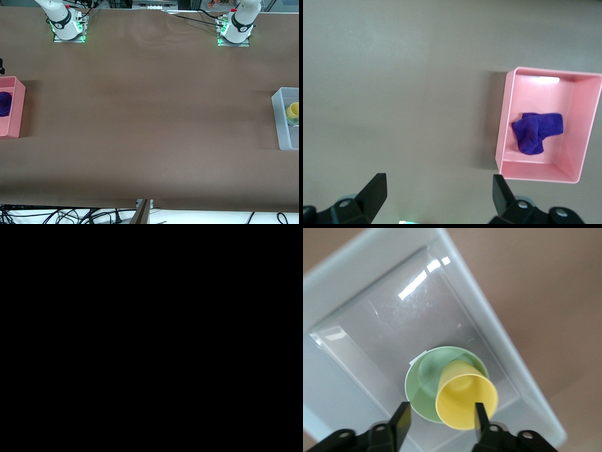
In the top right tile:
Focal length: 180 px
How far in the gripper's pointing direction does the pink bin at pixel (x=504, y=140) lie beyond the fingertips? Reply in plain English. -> Close to 35.3cm.
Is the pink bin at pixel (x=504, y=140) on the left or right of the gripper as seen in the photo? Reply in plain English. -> Right, that's it.
